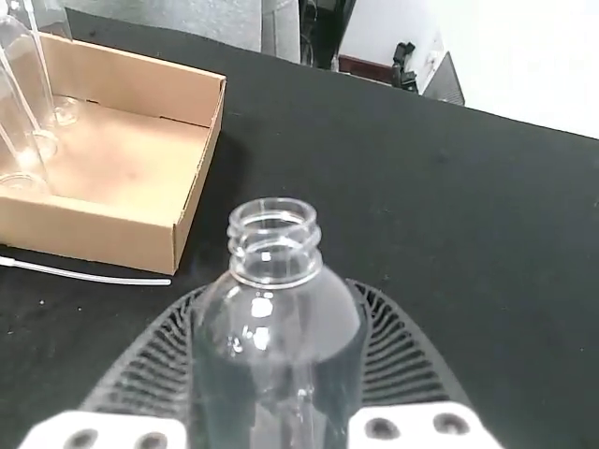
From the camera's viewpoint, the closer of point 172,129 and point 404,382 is point 404,382.
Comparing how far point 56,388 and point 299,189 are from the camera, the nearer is point 56,388.
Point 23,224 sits 24.4 centimeters from the camera.
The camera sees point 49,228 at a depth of 24.2 centimeters.
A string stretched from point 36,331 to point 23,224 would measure 6.1 centimeters.
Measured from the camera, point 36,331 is 23.3 centimeters away.
